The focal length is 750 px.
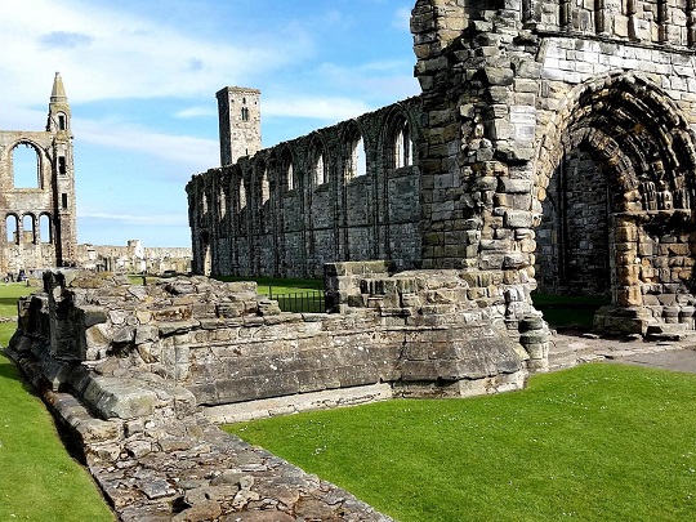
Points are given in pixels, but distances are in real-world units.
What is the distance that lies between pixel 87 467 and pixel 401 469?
281cm

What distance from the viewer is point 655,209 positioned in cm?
1549

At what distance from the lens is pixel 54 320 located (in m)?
10.4

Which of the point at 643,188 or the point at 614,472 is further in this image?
the point at 643,188

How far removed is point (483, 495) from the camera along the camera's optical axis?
6271 mm

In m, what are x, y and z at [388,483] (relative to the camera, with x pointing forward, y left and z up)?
(6.64, -0.36, -1.99)

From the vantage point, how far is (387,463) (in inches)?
284

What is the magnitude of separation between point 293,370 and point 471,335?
8.60 ft

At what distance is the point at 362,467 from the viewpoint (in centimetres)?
714

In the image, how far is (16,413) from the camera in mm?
8295

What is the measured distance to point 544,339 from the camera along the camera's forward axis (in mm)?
11842

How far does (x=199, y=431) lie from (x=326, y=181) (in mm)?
33413

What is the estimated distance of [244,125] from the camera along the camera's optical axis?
69052 millimetres

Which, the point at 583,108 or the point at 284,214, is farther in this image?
the point at 284,214

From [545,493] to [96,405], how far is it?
4.46 metres

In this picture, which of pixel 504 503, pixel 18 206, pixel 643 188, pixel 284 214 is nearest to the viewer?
pixel 504 503

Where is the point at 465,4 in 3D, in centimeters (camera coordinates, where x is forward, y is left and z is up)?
(1343, -214, 464)

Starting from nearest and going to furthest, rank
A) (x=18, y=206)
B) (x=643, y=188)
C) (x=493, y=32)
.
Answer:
(x=493, y=32) → (x=643, y=188) → (x=18, y=206)

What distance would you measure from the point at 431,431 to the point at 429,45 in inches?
304

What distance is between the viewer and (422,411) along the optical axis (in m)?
9.21

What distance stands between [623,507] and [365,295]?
5127mm

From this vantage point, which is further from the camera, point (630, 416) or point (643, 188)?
point (643, 188)

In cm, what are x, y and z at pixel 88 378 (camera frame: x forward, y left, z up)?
(848, 288, -130)
